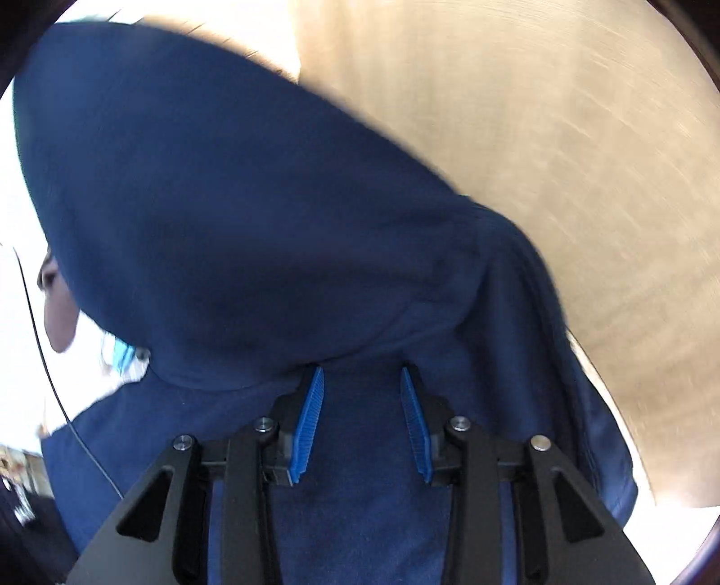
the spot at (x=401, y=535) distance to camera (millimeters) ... 105
